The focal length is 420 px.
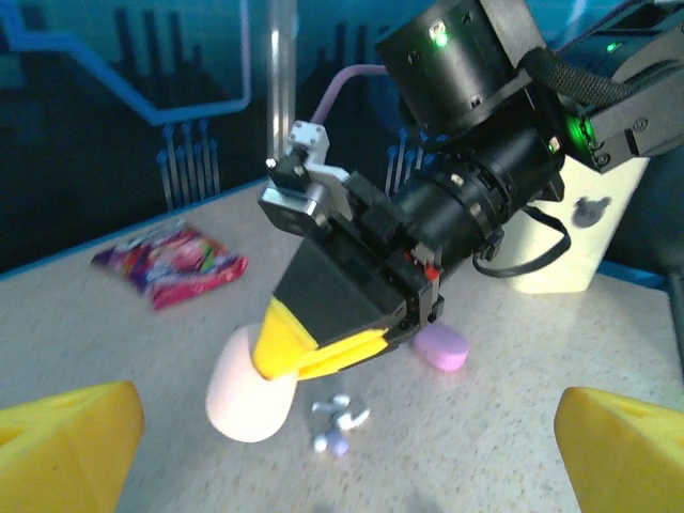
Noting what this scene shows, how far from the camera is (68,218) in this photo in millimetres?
579

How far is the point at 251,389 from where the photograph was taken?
0.208 metres

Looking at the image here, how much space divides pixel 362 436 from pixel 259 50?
722mm

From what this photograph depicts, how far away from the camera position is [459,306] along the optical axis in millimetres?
507

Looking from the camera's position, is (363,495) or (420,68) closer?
(420,68)

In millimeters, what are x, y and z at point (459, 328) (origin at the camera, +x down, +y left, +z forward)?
(82, -131, 467)

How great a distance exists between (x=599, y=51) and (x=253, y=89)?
27.49 inches

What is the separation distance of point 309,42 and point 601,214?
59.4 centimetres

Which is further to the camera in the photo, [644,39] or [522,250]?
[522,250]

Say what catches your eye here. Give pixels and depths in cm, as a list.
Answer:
- purple case [441, 347]: 39.9 cm

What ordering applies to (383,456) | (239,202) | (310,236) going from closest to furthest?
(310,236)
(383,456)
(239,202)

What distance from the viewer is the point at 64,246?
58.5 centimetres

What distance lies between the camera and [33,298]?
0.466m

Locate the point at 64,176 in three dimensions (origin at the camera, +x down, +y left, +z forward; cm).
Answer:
(-10.7, 37.6, 55.8)

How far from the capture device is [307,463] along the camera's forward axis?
0.311m

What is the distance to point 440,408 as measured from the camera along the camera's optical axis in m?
0.365

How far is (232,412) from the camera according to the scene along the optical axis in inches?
7.89

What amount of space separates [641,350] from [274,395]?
1.432 feet
